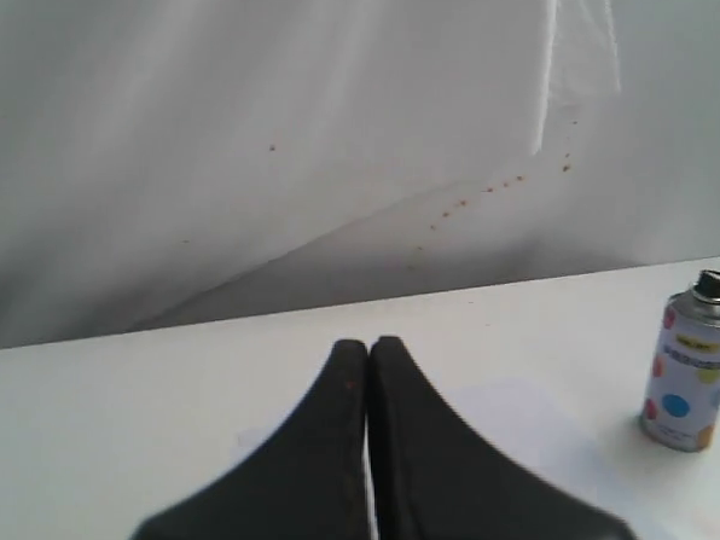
Estimate, in the real 3D scene, the distance from pixel (660,507) to pixel (605,256).
Answer: approx. 53.4 cm
Which one is deeper in the image, pixel (453,230) or pixel (65,421)?
Answer: pixel (453,230)
So how far away from us is pixel (665,532) in this picture?
Answer: approx. 46.6 cm
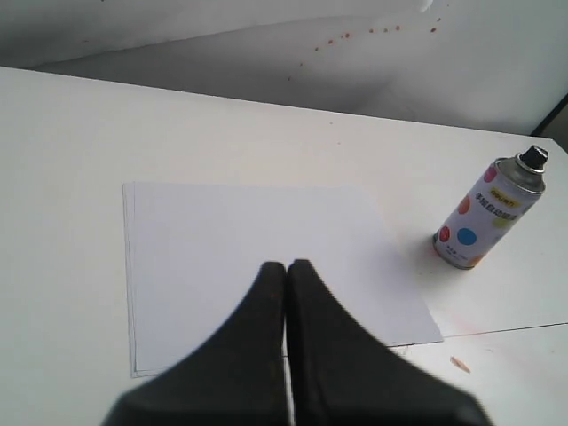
Estimate, in the real 3D scene, the distance from pixel (195,316) to pixel (304,175).
Answer: approx. 25.4 cm
Which one is deeper in the image, pixel (174,280) or pixel (476,120)?
Answer: pixel (476,120)
So how far away from us is pixel (110,153) in this picture?
Answer: approx. 48.7 cm
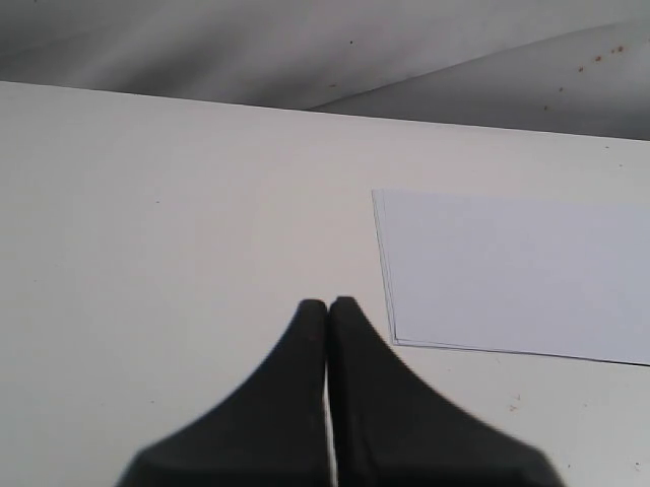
Estimate, in the real 3D scene, the distance from pixel (471,212) to pixel (90,54).
Answer: approx. 56.2 cm
Which one is deeper in the image, pixel (645,33) or pixel (76,277)?
Answer: pixel (645,33)
So how far away from us is pixel (424,77) in this picture?
Answer: approx. 72.4 cm
